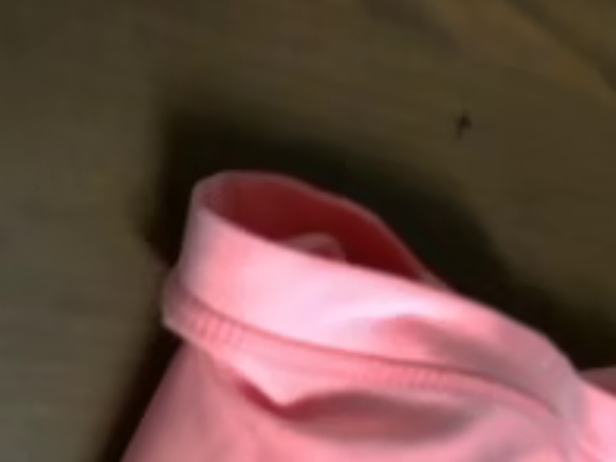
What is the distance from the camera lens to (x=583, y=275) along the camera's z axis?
0.293 meters

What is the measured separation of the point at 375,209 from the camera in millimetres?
247

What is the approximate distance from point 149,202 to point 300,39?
0.162 feet

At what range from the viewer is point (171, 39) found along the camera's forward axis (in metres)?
0.210

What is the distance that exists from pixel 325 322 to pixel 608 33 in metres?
0.129

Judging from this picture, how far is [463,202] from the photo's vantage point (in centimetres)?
26.2

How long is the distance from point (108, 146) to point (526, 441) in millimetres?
108

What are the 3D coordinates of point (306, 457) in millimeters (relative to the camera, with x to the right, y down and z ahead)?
(-1, 45, 202)

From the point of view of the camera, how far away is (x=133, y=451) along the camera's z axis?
0.701 feet

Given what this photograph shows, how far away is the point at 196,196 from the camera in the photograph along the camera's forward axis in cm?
20.9

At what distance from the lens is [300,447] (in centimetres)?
20.2

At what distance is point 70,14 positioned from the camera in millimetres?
197

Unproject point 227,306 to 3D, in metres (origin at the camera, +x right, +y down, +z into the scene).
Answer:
(-0.016, 0.015, 0.201)

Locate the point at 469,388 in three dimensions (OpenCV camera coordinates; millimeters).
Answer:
(34, 33, 215)

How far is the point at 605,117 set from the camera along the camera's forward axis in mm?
286
